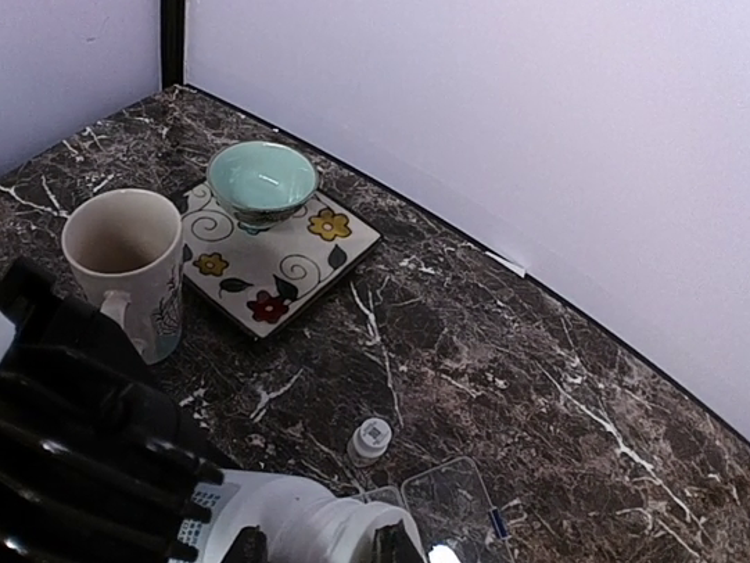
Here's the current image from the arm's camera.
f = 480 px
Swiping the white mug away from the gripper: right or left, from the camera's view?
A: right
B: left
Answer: B
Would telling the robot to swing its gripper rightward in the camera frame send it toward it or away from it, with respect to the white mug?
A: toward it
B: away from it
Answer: B
